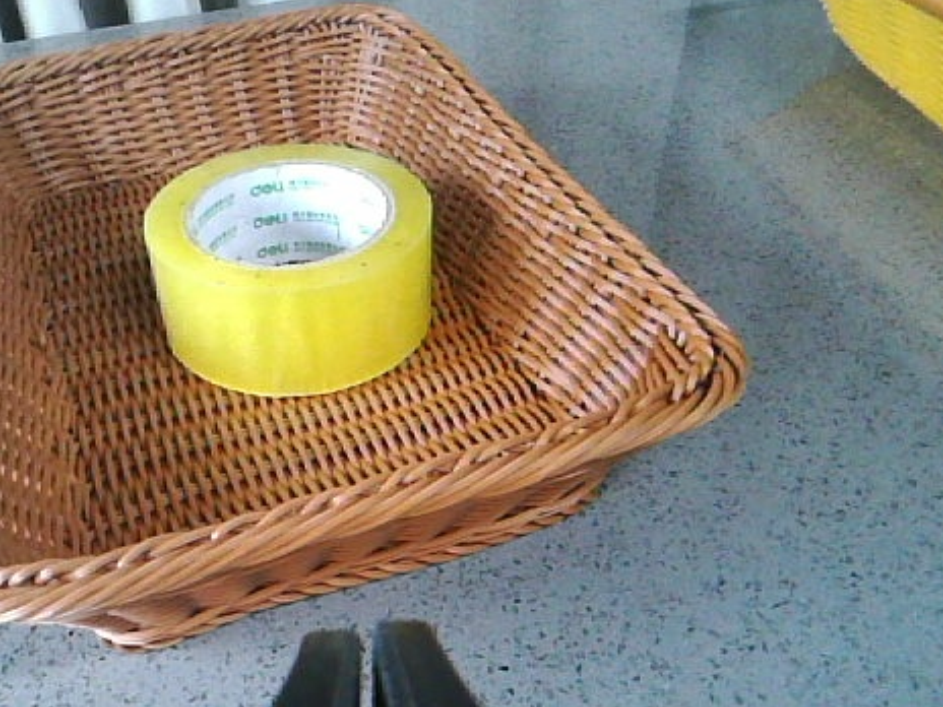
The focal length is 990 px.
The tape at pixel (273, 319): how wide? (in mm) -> Around 103 millimeters, I'd say.
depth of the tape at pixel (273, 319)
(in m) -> It's 0.354 meters away.
